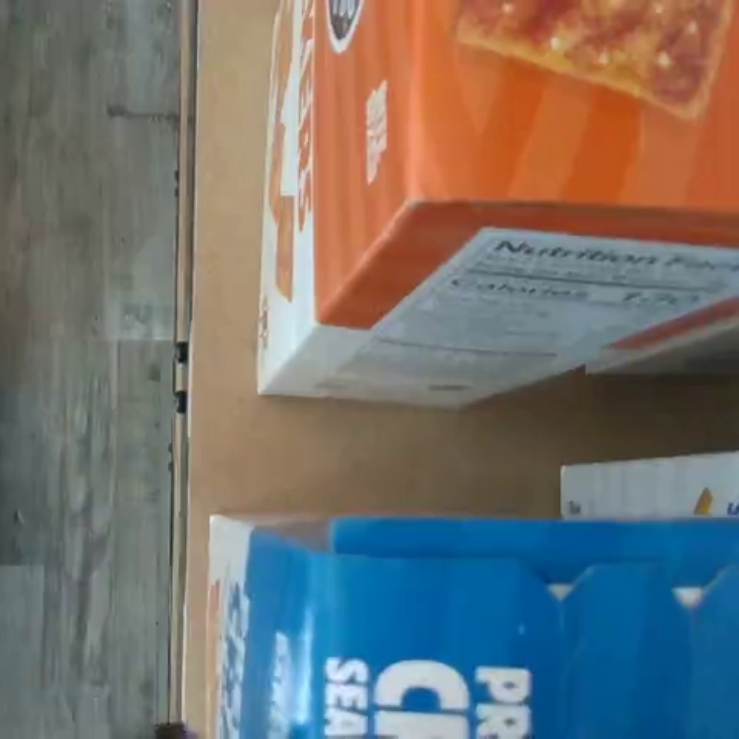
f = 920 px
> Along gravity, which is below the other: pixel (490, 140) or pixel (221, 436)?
pixel (221, 436)
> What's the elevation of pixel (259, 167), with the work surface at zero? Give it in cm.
0.0
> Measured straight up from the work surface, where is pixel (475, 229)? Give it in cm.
20.0
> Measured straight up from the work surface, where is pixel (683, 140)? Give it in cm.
21.1
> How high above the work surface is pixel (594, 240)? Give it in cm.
19.9
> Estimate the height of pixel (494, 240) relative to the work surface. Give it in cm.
19.7
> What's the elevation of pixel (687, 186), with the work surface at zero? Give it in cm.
21.1
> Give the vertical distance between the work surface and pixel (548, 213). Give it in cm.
20.7
